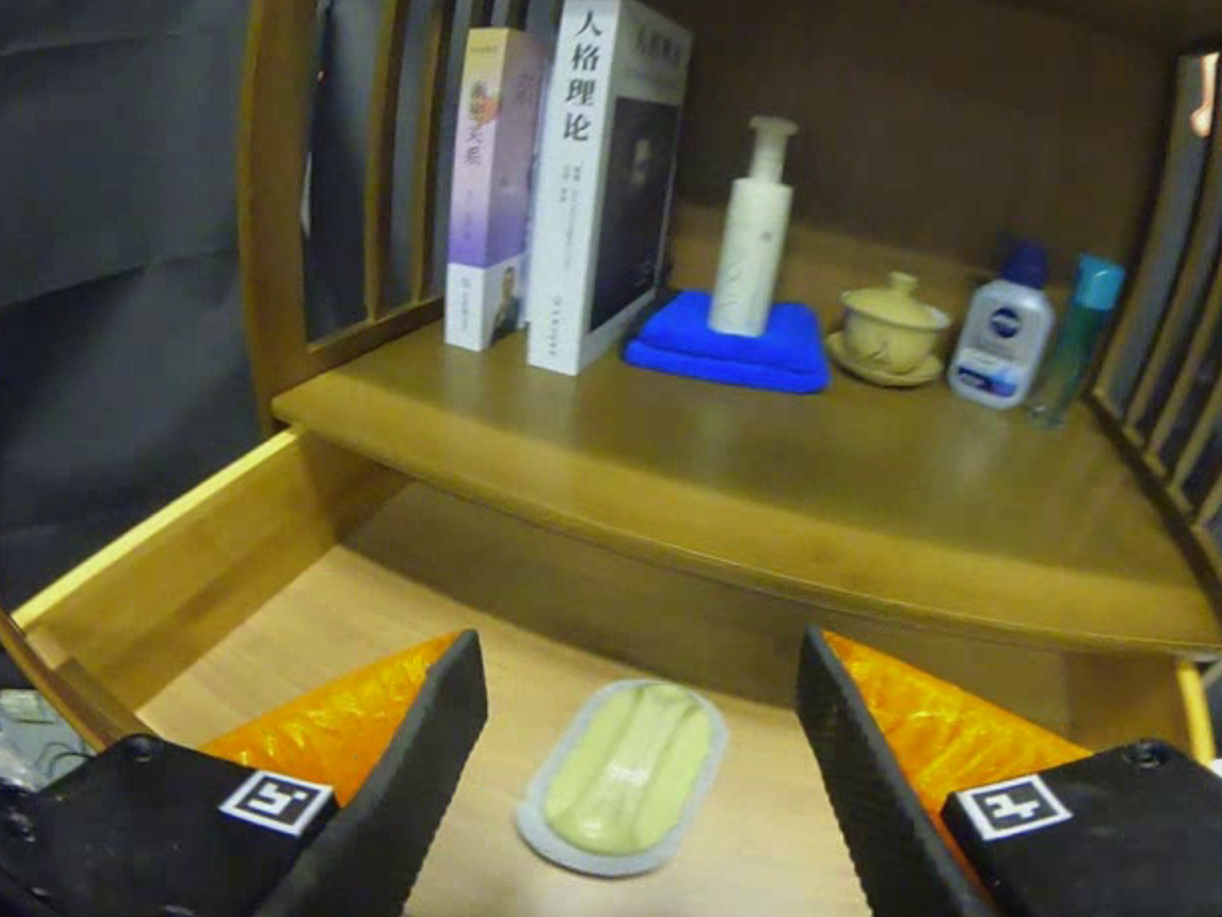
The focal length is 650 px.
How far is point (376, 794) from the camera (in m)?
0.073
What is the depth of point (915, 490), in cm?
32.0
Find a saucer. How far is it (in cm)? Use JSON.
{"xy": [911, 378], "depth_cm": 43.4}
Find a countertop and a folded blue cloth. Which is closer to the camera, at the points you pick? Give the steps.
Countertop: at (805, 488), depth ≈ 31.3 cm
Folded blue cloth: at (731, 344), depth ≈ 41.9 cm
Depths: 31.3 < 41.9
Closer: countertop
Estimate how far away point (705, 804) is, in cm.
23.6
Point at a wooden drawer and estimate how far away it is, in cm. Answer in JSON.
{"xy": [206, 582], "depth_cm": 25.5}
